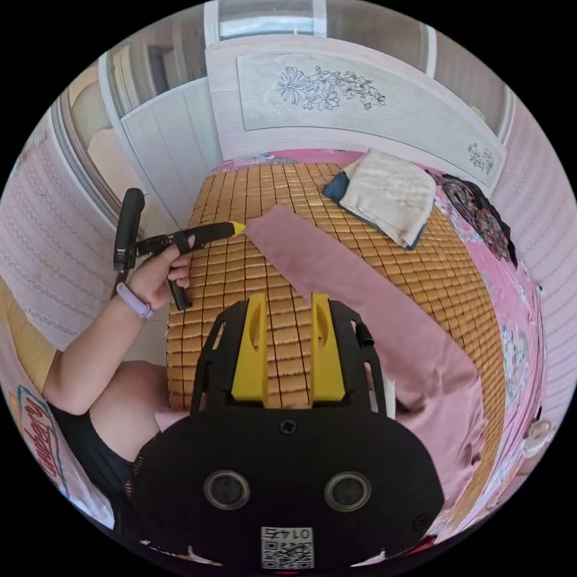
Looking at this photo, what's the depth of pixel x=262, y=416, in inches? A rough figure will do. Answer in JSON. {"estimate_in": 2}
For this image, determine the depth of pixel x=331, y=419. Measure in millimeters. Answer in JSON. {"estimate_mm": 45}
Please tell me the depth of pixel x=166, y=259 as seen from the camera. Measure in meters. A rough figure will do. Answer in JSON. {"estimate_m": 0.20}
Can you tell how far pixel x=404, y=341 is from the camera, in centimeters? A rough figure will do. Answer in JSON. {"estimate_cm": 25}
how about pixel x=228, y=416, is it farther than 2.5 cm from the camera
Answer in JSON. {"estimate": true}
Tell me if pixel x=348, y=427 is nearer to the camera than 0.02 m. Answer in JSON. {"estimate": false}
